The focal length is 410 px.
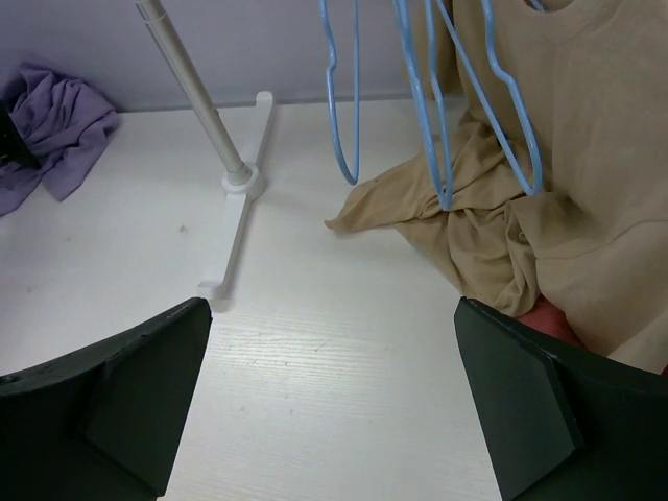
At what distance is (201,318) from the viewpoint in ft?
0.47

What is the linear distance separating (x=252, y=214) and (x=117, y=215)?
0.735 ft

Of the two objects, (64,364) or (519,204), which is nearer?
(64,364)

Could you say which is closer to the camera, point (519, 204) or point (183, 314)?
point (183, 314)

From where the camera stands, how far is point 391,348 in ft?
1.42

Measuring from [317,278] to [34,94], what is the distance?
0.65 metres

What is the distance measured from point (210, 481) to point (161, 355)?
35.6 cm

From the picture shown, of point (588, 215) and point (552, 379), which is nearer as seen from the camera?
point (552, 379)

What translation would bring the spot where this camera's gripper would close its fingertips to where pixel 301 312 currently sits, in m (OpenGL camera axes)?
(-0.034, -0.053, -0.327)

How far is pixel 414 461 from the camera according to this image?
37.1 centimetres

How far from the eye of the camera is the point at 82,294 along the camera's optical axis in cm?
55.5

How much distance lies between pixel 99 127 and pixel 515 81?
2.253 ft

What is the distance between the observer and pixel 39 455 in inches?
2.57

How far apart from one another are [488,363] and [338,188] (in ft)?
1.53

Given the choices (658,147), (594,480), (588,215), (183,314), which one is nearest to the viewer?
(594,480)

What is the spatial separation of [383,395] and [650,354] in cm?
23.8

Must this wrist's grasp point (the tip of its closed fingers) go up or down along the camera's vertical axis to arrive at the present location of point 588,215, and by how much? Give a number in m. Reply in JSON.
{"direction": "up", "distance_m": 0.047}

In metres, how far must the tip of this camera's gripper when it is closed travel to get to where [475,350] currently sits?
0.05

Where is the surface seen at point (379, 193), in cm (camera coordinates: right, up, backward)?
(6.1, 6.9, -51.6)

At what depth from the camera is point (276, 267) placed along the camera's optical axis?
1.695ft

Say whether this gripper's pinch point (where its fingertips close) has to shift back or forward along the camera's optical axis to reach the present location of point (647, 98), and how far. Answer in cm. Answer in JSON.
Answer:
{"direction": "forward", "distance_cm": 5.0}

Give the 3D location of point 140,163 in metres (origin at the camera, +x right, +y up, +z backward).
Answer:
(-0.318, 0.143, -0.685)

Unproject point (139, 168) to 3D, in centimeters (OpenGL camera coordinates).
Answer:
(-31.7, 13.3, -67.8)

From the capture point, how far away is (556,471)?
80 millimetres

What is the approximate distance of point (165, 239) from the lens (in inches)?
22.82

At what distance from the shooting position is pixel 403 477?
366 millimetres

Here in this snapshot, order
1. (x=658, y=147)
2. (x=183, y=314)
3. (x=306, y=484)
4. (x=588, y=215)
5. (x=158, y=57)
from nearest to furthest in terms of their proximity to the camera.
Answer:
1. (x=183, y=314)
2. (x=658, y=147)
3. (x=588, y=215)
4. (x=306, y=484)
5. (x=158, y=57)
